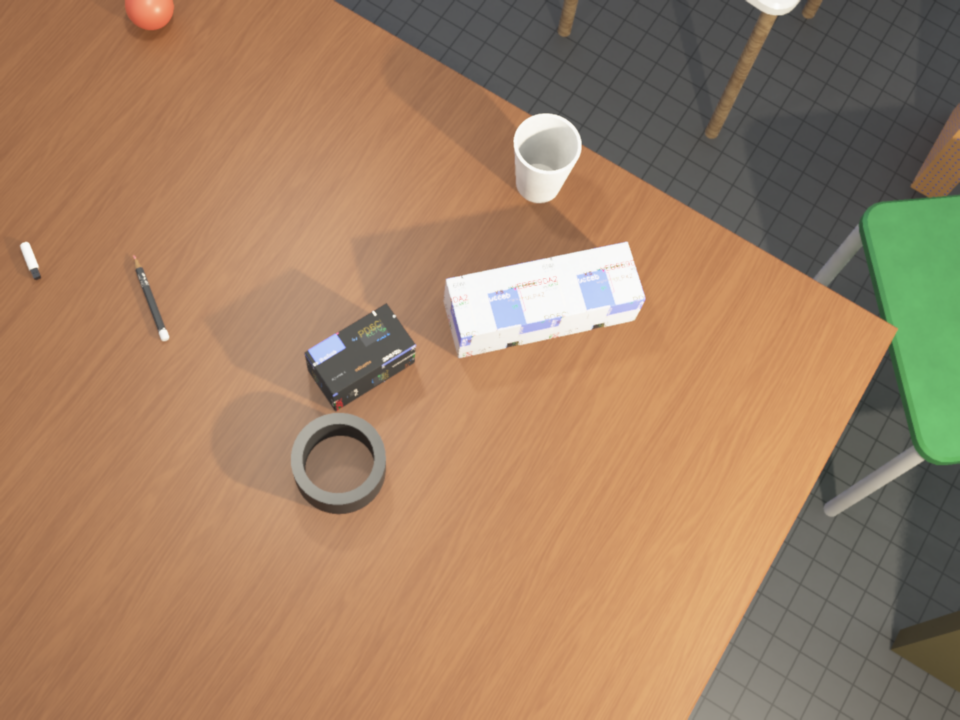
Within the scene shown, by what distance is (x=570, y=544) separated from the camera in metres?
1.352

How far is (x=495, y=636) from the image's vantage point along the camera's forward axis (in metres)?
1.314

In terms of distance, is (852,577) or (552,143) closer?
(552,143)

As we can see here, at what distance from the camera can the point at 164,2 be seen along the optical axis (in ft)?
4.883

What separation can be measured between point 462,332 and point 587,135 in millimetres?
1292

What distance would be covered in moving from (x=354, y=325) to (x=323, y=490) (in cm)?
18.3

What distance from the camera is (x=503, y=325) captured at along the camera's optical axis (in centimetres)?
135.8

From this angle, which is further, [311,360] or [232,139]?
[232,139]

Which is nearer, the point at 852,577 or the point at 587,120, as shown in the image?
the point at 852,577

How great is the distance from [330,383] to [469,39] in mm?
1459

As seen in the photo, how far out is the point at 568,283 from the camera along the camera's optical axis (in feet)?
4.529

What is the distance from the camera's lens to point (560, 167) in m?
1.477

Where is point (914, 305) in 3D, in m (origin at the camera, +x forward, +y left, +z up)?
(1.962, -0.686, 0.086)

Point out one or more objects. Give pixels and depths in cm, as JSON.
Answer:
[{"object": "box", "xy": [360, 357], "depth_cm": 134.0}]

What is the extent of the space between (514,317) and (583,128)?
1.276m

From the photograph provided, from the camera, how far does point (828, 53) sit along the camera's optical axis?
104.47 inches

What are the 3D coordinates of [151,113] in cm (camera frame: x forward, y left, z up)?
(148.9, 39.4, 29.5)

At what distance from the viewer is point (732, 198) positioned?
2522mm
